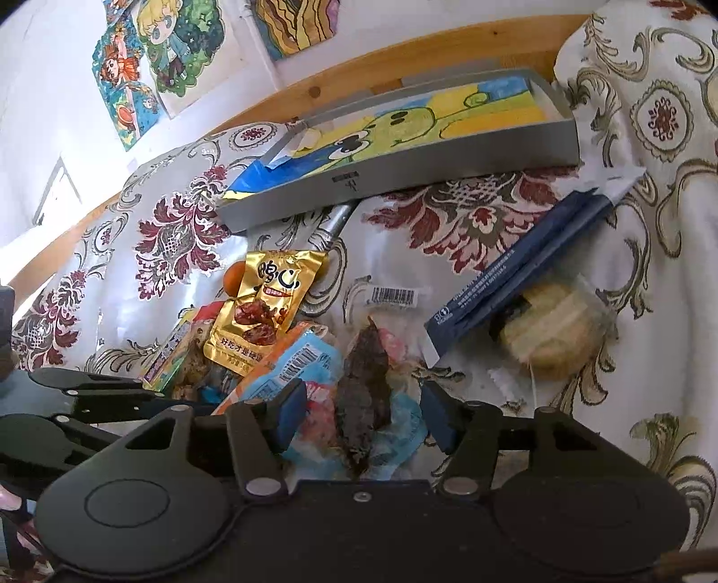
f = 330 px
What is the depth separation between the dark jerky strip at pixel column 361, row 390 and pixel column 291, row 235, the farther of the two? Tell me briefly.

Just about 172 mm.

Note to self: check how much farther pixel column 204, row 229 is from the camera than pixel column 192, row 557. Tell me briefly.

It's 321 mm farther away.

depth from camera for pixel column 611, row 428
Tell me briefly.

It's 102 mm away.

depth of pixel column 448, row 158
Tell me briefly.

217 mm from the camera.

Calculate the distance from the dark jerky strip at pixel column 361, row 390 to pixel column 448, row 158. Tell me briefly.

Roughly 170 mm in a straight line.

